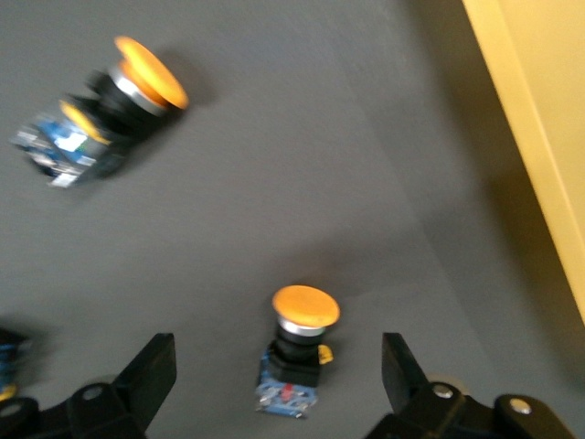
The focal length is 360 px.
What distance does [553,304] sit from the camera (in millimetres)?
239

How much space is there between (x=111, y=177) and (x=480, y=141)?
0.729 feet

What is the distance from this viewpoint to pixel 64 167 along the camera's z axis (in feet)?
0.620

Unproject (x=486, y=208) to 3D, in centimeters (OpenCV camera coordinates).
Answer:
(12.1, -0.8, 22.2)

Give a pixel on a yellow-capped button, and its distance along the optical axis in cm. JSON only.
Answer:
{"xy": [297, 347], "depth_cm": 21.1}

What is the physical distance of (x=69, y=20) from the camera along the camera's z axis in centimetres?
18.8

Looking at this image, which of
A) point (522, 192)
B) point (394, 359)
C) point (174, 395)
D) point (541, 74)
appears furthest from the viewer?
point (174, 395)

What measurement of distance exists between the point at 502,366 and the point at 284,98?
23.6 centimetres

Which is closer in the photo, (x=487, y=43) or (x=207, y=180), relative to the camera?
(x=487, y=43)

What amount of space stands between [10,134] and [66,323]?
4.69 inches

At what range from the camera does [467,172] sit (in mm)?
216

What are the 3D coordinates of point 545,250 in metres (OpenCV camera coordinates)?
(0.164, 0.019, 0.230)

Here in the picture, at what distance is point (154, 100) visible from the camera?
0.594ft

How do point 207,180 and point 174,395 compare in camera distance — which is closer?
point 207,180

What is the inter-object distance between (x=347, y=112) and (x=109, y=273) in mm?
176

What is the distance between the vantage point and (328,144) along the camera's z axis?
20.9 centimetres

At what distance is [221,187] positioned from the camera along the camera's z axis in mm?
212

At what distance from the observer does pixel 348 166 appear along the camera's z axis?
21.3cm
